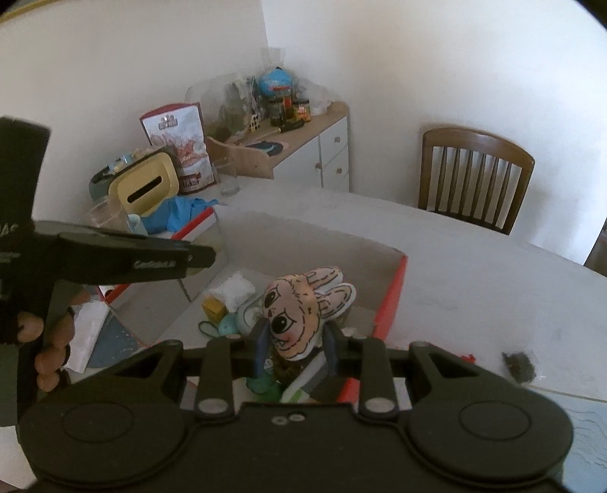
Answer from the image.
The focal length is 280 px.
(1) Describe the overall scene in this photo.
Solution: A black gripper is held over a white table in a room with pale walls. On the table is an open box with red edges holding a mix of small items, including a soft toy with a cartoon animal face and long ears. Behind it are a red and white packet, a yellow container, a cluttered wooden cabinet and a brown slatted seat.
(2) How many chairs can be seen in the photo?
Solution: There is one chair.
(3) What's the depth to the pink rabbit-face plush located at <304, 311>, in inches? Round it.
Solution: Relative to the camera, the pink rabbit-face plush located at <304, 311> sits at a depth of 5 inches.
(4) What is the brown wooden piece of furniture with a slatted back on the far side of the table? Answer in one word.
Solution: Chair
